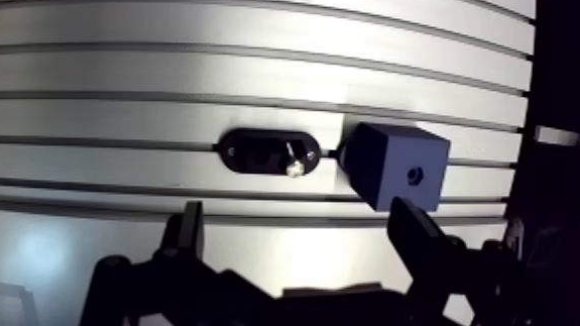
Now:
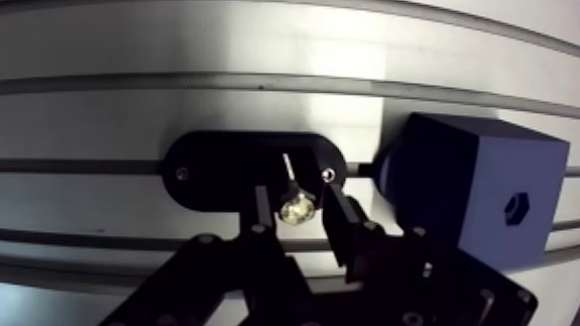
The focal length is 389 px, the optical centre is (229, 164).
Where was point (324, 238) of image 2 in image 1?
[309, 192]
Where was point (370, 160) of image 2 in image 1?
[335, 148]
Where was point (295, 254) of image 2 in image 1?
[293, 202]
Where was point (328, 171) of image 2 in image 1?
[310, 153]
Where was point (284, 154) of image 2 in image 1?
[287, 142]
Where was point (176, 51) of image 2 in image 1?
[230, 84]
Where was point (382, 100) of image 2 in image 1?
[343, 115]
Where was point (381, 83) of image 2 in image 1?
[343, 105]
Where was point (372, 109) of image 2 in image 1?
[337, 120]
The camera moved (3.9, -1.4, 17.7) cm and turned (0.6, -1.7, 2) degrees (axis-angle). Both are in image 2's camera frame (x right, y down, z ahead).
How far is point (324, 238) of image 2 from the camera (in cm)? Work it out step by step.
Match in image 1: (309, 192)
Lens distortion: small
Without the rotation = (309, 192) rotated by (-0.6, 1.7, -2) degrees = (322, 193)
Parallax in y = 193 − 238 = -45 px
Pixels from centre = 193 − 164 = 29 px
Depth = (focal length × move down − pixels from centre × move ahead) / parallax = (389 × (-1.4) − 29 × 17.7) / (-45) = (-544.6 − 513.3) / (-45) = -1057.9 / (-45) = 23.5 cm
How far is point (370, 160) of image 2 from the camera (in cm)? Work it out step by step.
Match in image 1: (335, 148)
Lens distortion: too large to triangulate
Depth by eye ≈ 22.5 cm
